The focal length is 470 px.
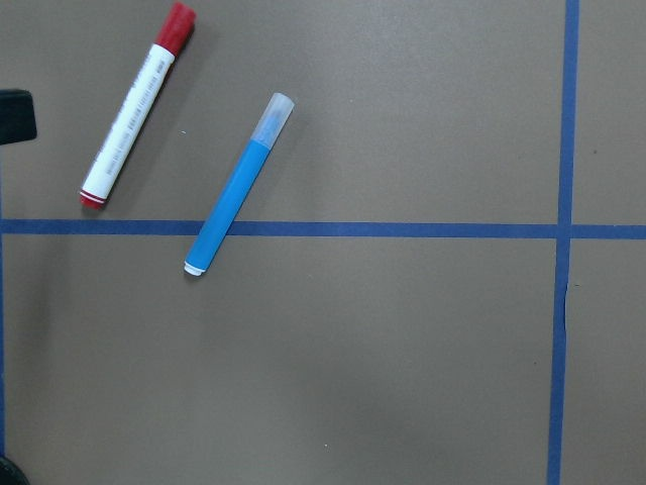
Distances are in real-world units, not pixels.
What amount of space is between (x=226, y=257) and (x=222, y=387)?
0.299 ft

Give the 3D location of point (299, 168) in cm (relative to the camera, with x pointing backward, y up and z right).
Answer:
(-32.1, 5.0, -1.7)

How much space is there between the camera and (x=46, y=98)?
1.018ft

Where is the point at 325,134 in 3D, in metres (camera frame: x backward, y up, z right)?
(-0.320, 0.073, 0.002)

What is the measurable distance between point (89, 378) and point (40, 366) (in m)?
0.034

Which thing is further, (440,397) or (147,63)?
(440,397)

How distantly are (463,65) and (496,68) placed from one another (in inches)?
0.91

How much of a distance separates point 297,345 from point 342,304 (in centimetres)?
4.3

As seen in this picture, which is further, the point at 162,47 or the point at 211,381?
the point at 211,381

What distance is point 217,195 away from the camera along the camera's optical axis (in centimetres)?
31.9

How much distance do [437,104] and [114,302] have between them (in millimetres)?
261

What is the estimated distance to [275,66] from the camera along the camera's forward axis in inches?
12.47

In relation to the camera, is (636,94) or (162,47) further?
(636,94)

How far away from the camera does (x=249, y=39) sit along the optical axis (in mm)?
315

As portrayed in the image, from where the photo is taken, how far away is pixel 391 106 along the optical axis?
0.322 meters

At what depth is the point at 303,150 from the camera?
320 mm

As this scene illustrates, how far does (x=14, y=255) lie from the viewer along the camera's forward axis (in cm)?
31.3

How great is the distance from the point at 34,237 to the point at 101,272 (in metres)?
0.050

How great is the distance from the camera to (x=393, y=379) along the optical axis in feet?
1.085

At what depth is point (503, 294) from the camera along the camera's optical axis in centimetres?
33.2

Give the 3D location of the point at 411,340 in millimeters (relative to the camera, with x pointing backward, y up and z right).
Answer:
(-330, -70, 62)
